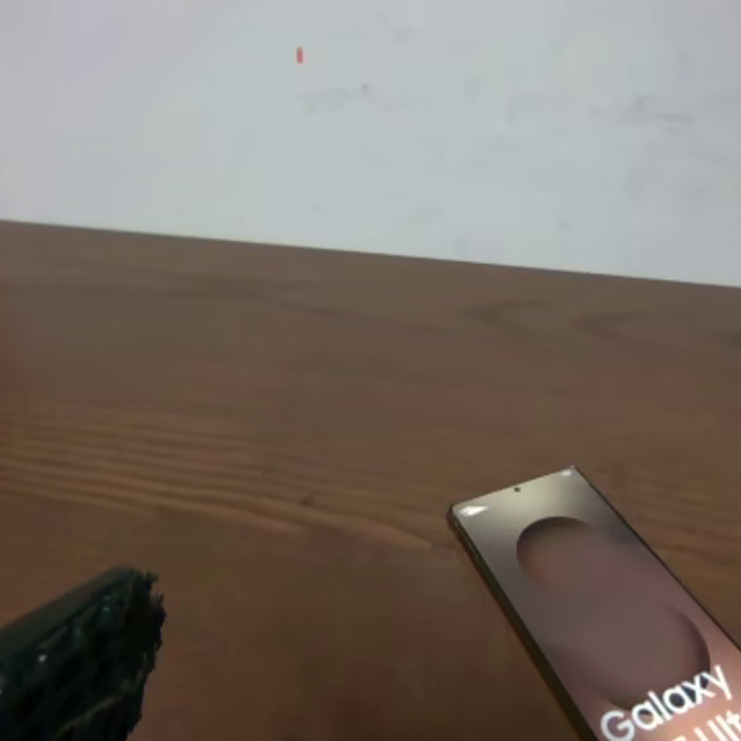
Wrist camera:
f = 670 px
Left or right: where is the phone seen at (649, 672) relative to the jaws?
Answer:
right
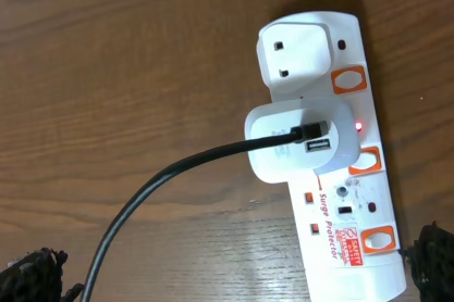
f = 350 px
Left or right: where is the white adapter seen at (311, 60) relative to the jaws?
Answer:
right
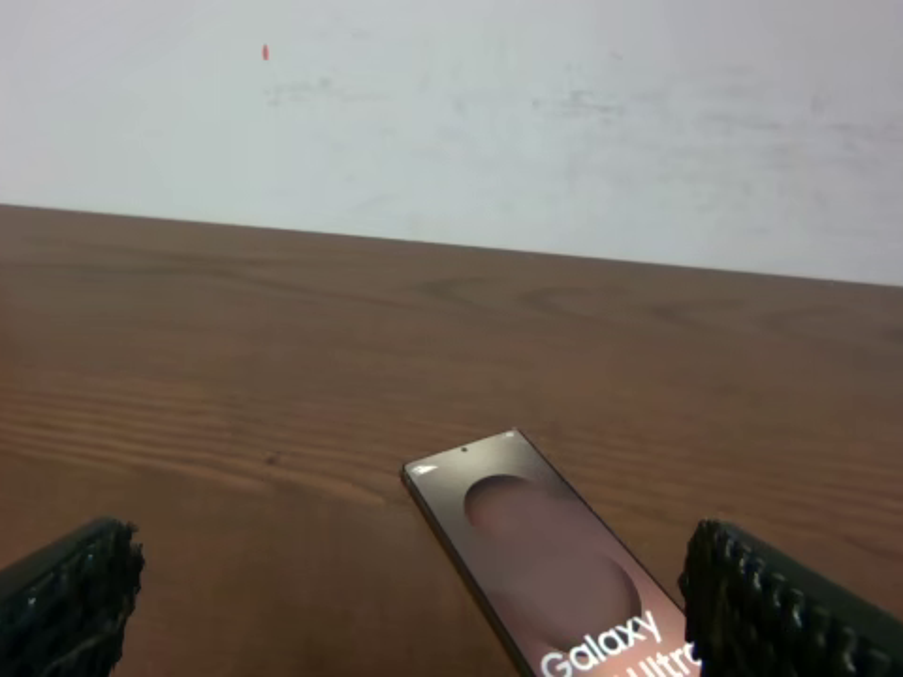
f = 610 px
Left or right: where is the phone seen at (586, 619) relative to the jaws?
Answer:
right
